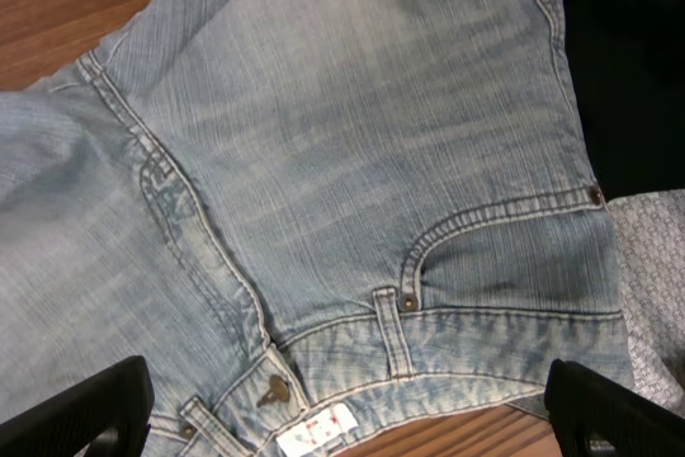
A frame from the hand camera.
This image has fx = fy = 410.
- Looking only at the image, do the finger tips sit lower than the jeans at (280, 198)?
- Yes.
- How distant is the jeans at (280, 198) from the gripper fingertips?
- The fingertips are 17.0 cm from the jeans.
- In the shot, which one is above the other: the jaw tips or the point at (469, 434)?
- The jaw tips appear above the point at (469, 434) in the shot.
